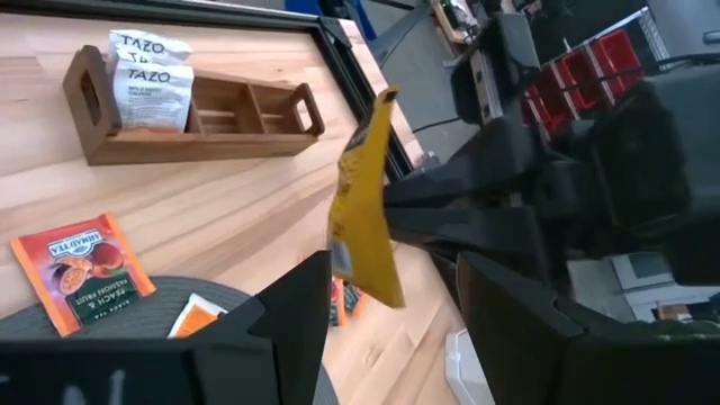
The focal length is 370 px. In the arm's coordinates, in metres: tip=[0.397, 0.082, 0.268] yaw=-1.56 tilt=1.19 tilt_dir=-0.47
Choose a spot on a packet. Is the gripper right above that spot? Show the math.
Packet: at (366, 214)
Where the gripper would land: (375, 277)
Offset right in the picture ≈ -0.011 m
Offset up in the picture ≈ 0.016 m
Picture right, in the arm's axes = (cos(yaw), sin(yaw)) = (cos(-1.56), sin(-1.56)) = (0.011, -1.000)
Picture up, in the arm's axes = (-sin(yaw), cos(yaw)) = (1.000, 0.011)
Move = offset right · picture right + offset up · picture up = -0.011 · (0.011, -1.000) + 0.016 · (1.000, 0.011) = (0.016, 0.011) m
Target = tip + move = (0.397, 0.082) + (0.016, 0.011) = (0.413, 0.093) m
Length of the move = √(0.016² + 0.011²) = 0.019 m
Lined up (within 0.02 m)? 0.019 < 0.02, so yes
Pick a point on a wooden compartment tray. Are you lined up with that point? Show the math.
Wooden compartment tray: at (253, 113)
Where the gripper would land: (375, 277)
Offset right in the picture ≈ 0.041 m, ignoring height (the point only appears left of the landing spot because of the viewpoint)
Offset up in the picture ≈ 0.275 m
Picture right, in the arm's axes = (cos(yaw), sin(yaw)) = (cos(-1.56), sin(-1.56)) = (0.011, -1.000)
Picture up, in the arm's axes = (-sin(yaw), cos(yaw)) = (1.000, 0.011)
Move = offset right · picture right + offset up · picture up = 0.041 · (0.011, -1.000) + 0.275 · (1.000, 0.011) = (0.275, -0.038) m
Target = tip + move = (0.397, 0.082) + (0.275, -0.038) = (0.672, 0.044) m
Length of the move = √(0.275² + (-0.038)²) = 0.278 m
Lined up (within 0.02 m)? 0.278 ≥ 0.02, so no
